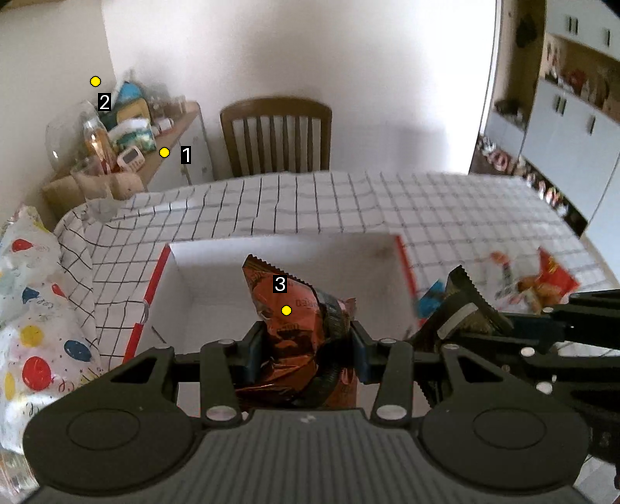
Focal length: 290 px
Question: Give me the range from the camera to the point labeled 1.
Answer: About 723 millimeters

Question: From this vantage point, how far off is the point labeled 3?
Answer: About 127 millimeters

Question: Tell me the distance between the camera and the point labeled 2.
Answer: About 710 millimeters

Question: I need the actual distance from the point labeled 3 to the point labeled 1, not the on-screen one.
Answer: About 787 millimeters

